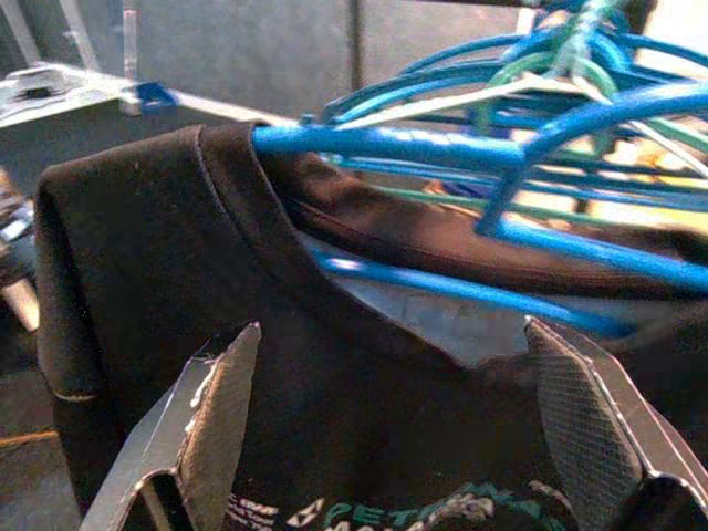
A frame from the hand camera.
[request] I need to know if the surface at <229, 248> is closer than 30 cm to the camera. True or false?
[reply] true
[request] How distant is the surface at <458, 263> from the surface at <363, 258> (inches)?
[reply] ~1.4 in
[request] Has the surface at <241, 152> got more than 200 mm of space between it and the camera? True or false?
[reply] false
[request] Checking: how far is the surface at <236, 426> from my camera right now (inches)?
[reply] 3.6 in or so.
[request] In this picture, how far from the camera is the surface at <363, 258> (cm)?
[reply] 16.9 cm.
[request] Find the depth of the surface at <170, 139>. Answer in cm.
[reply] Roughly 14.8 cm from the viewpoint.
